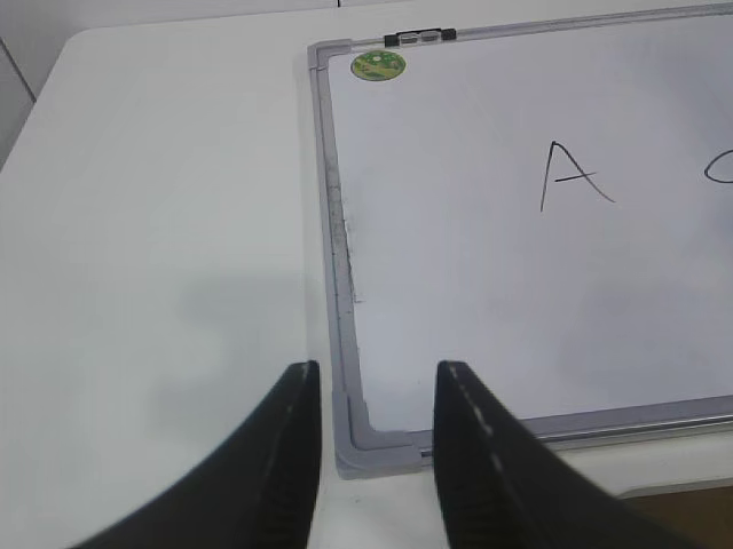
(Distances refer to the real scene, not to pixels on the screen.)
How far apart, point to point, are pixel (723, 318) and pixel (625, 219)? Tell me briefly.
Estimated: 96 mm.

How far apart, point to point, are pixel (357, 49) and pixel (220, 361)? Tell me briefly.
It's about 373 mm.

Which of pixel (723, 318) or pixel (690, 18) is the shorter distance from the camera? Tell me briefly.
Pixel (723, 318), it seems.

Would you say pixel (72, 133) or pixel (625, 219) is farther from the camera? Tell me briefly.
Pixel (72, 133) is the more distant one.

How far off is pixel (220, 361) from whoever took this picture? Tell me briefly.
It's roughly 366 mm from the lens.

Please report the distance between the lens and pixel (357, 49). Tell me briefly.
I'd estimate 591 mm.

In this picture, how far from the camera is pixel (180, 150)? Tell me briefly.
Approximately 509 mm.

